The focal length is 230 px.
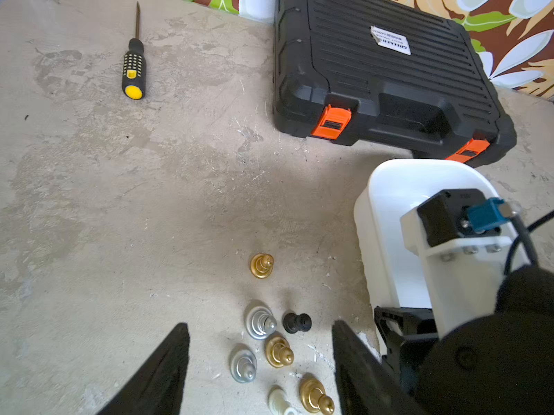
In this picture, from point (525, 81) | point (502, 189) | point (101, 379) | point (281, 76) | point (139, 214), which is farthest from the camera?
point (525, 81)

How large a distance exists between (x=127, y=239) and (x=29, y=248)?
82 millimetres

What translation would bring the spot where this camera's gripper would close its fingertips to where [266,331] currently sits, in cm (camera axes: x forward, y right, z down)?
(14.0, -0.6, 6.8)

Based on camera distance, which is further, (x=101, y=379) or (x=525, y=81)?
(x=525, y=81)

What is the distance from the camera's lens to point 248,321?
9.15 inches

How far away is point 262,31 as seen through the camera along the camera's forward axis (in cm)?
41.4

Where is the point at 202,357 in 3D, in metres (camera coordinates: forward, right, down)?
(0.218, -0.071, 0.132)

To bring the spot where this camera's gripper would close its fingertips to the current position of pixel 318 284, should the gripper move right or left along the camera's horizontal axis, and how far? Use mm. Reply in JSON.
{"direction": "right", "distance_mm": 52}

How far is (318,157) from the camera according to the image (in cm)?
34.2

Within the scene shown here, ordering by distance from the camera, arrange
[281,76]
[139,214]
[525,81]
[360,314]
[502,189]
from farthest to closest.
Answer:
[525,81]
[502,189]
[281,76]
[360,314]
[139,214]

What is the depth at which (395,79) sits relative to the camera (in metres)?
0.330

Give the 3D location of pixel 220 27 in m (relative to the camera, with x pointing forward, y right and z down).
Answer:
(0.388, -0.098, -0.289)

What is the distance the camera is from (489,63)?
564 mm

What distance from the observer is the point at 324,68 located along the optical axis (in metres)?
0.295

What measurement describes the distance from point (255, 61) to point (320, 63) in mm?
136

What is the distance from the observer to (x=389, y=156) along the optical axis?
1.260 ft

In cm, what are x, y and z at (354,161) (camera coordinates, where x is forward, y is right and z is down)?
(36.0, 11.6, -6.6)

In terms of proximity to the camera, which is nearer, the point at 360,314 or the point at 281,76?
the point at 360,314

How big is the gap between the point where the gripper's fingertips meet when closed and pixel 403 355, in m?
0.101

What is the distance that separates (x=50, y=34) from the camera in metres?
0.293

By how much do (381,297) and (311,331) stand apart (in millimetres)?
80

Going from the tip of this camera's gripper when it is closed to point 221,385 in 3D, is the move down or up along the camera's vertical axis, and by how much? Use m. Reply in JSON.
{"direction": "down", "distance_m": 0.105}

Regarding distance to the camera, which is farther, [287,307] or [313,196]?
[313,196]

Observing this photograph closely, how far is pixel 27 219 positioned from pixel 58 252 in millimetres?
46

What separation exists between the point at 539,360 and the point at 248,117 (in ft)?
1.090

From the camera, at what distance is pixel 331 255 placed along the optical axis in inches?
11.47

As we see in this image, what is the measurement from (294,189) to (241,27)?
303 millimetres
